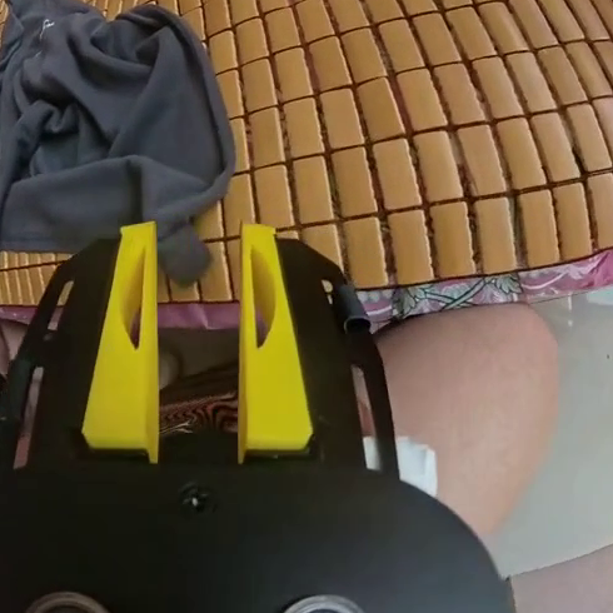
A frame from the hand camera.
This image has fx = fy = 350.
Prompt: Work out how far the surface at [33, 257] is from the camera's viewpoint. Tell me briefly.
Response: Seen from the camera, the surface at [33, 257] lies at a depth of 26.0 cm.

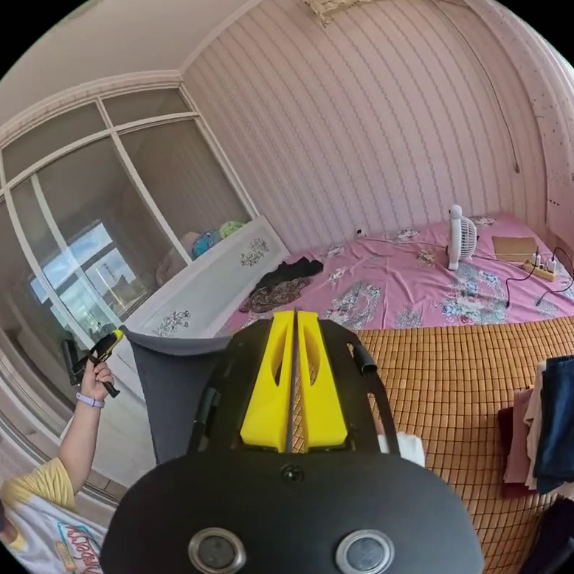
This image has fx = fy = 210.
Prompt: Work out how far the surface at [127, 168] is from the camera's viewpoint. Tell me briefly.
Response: Seen from the camera, the surface at [127, 168] lies at a depth of 116.2 cm.

